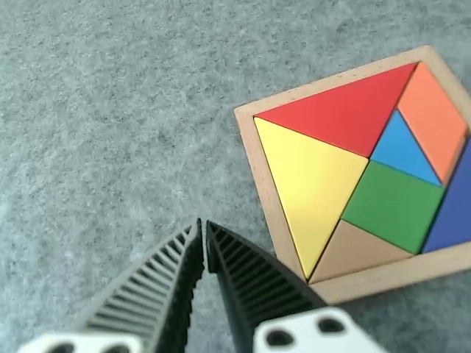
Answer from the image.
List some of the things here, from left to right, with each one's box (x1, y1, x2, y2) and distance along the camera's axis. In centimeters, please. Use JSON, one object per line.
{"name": "wooden puzzle tray", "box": [235, 46, 471, 304], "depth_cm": 17.0}
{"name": "yellow triangle block", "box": [255, 118, 368, 279], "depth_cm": 17.4}
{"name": "red triangle block", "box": [256, 63, 417, 157], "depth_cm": 18.4}
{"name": "brown triangle block", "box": [309, 220, 413, 284], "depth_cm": 15.6}
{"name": "green square block", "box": [341, 161, 444, 254], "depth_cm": 15.8}
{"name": "blue triangle block", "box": [370, 110, 441, 186], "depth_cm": 17.1}
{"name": "orange parallelogram block", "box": [398, 63, 467, 184], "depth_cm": 17.2}
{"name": "blue triangle block", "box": [422, 139, 471, 252], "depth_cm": 15.1}

